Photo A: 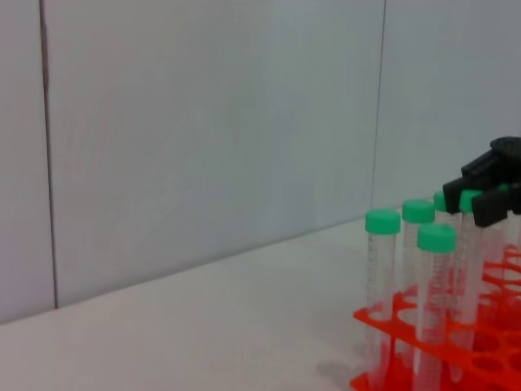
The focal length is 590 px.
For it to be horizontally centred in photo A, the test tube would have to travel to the left.
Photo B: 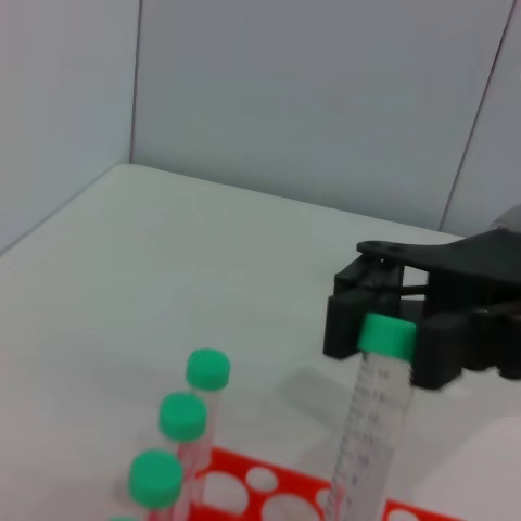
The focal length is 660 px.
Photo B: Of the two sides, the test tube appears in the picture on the left.
